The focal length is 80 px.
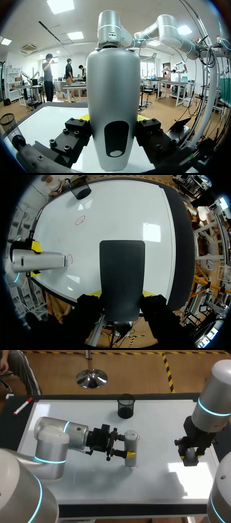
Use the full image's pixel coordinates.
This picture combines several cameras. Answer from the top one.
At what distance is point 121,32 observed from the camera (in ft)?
0.902

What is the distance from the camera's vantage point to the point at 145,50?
432.9cm

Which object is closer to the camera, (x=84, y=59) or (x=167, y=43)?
(x=167, y=43)

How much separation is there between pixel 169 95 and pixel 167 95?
1.240 feet

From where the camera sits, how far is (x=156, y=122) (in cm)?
7.6

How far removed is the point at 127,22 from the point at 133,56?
2632 mm

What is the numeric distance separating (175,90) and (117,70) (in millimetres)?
3760

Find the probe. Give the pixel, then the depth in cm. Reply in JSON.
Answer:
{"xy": [113, 122], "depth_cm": 6.9}

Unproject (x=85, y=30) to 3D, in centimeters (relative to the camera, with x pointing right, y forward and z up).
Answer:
(-106.4, 214.9, 200.4)

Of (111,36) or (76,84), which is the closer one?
(111,36)

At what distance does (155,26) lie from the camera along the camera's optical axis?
320mm

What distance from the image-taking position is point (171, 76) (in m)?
4.765

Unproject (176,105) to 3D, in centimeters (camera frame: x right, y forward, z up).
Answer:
(197.5, 195.3, -63.5)

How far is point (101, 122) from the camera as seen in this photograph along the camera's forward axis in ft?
0.233

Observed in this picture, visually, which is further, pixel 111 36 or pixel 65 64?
pixel 65 64

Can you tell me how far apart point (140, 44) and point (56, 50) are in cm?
465.6

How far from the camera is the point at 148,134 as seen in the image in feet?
0.212

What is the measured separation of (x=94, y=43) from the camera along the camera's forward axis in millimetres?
3234
